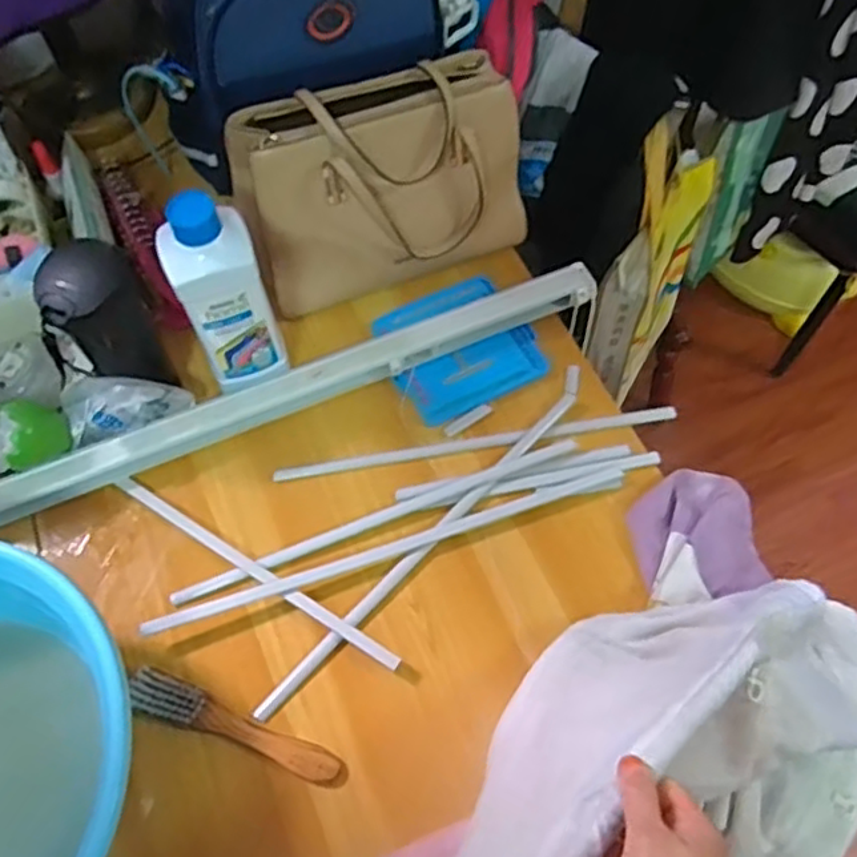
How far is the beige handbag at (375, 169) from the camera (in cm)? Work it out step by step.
Edges: (232, 199), (517, 105)
Real size ≈ 32.1 cm
Apparent size = √((517 - 232)² + (199 - 105)²) = 300 px
Focal length ≈ 780 px
Depth = focal length · real size / apparent size = 780 · 32.1 / 300 = 83.5 cm
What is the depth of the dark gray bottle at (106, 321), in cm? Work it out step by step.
Edges: (53, 248), (178, 386)
Real size ≈ 18.3 cm
Apparent size = √((178 - 53)² + (386 - 248)²) = 186 px
Depth = focal length · real size / apparent size = 780 · 18.3 / 186 = 76.7 cm
